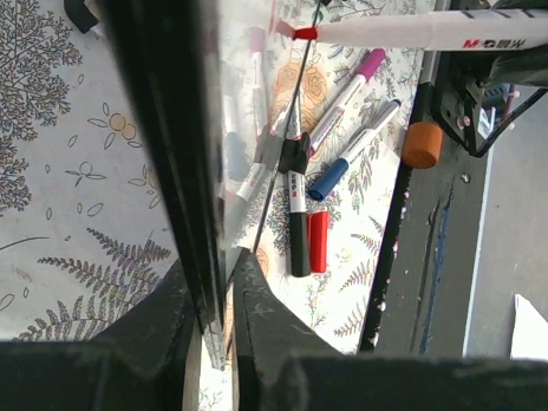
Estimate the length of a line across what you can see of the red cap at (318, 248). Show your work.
Physical size ≈ 4.1 cm
Opposite edges: (318, 211), (318, 273)
Size in the image = 273 - 211 = 62 px
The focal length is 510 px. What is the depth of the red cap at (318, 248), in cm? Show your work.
Depth = focal length · physical size / size in the image = 510 · 4.1 / 62 = 33.7 cm
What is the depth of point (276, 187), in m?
0.333
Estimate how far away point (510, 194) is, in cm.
55.4
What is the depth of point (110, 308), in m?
0.250
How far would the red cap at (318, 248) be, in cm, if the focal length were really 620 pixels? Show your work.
Depth = focal length · physical size / size in the image = 620 · 4.1 / 62 = 41.0 cm
